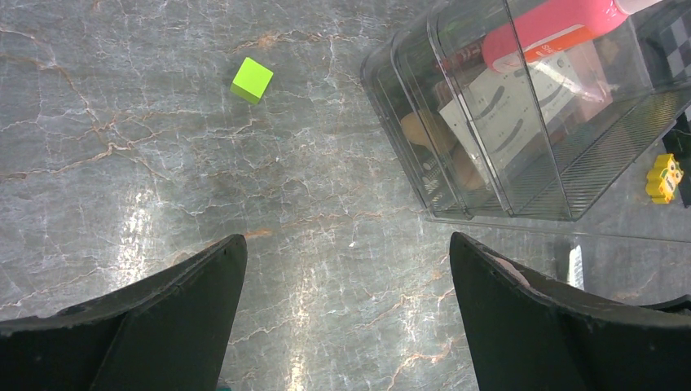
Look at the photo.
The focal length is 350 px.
Roughly where is the lime green square relative to the camera, in inches? Use x right, y up, z backward for the axes and give x, y, z.
=> (-3.1, 3.7, -11.0)
Output the position of the pink bottle minus the position of the fingertips, along camera axes x right, y up, z backward, in inches.
=> (5.1, 4.8, -2.3)
